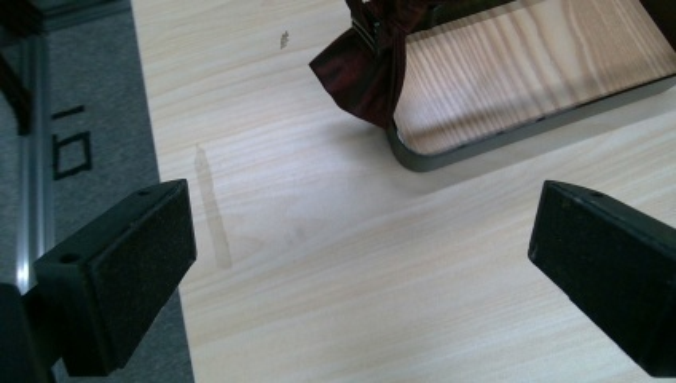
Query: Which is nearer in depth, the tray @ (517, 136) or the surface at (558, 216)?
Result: The surface at (558, 216)
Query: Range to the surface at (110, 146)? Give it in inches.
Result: Roughly 37.7 in
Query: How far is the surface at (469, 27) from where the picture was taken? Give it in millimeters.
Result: Roughly 240 mm
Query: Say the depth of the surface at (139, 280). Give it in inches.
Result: Roughly 2.7 in
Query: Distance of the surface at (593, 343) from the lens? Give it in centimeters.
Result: Roughly 19.3 cm
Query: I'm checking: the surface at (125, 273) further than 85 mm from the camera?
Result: No
